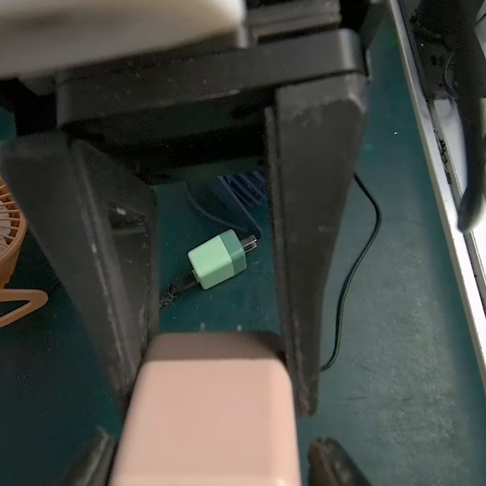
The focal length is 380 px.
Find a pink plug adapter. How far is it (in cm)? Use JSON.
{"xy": [208, 466], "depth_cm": 7.7}
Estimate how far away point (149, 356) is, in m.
0.104
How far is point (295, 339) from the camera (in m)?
0.096
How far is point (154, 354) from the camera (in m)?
0.103
